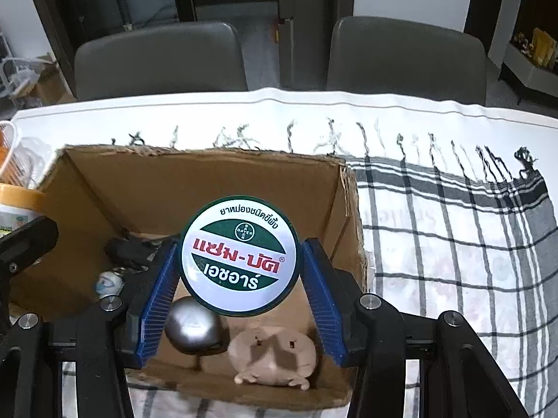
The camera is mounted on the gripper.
Input: The checked cloth at 448,248 is the target. Which way does the jar have to move in the image to reach it, right or left? Answer in JSON.
Output: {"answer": "right"}
Input: quick one: does the checked cloth at 448,248 move right or left to get to the round green-and-white balm tin at 239,256? Answer in JSON.
Output: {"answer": "left"}
Input: If the robot picked up the round green-and-white balm tin at 239,256 and carried it to the small marble, would that object end up farther from the camera or closer to it than where it started? Answer in JSON.
Output: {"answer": "farther"}
Input: In image coordinates, is the small marble located right or left of the round green-and-white balm tin at 239,256? Answer in JSON.
Output: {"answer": "left"}
